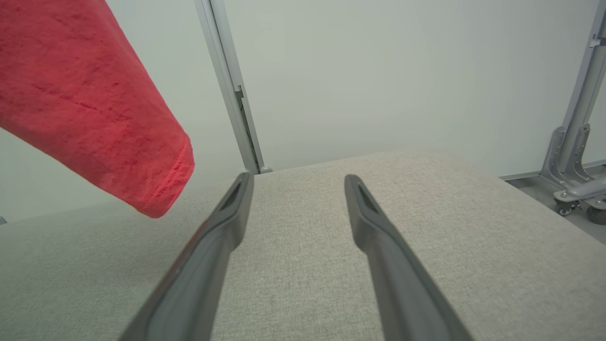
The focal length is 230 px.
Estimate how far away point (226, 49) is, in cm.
59.3
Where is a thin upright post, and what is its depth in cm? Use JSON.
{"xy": [232, 90], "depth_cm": 64.1}
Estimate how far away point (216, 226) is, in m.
0.076
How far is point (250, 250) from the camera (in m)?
0.262
